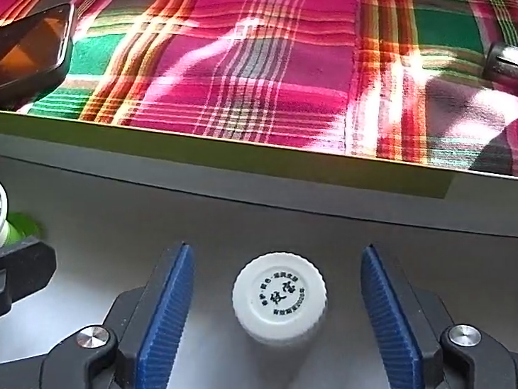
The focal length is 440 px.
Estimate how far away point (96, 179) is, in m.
0.17
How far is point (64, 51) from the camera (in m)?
0.22
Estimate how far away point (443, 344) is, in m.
0.07
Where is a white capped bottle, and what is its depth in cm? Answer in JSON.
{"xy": [279, 295], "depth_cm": 11.7}
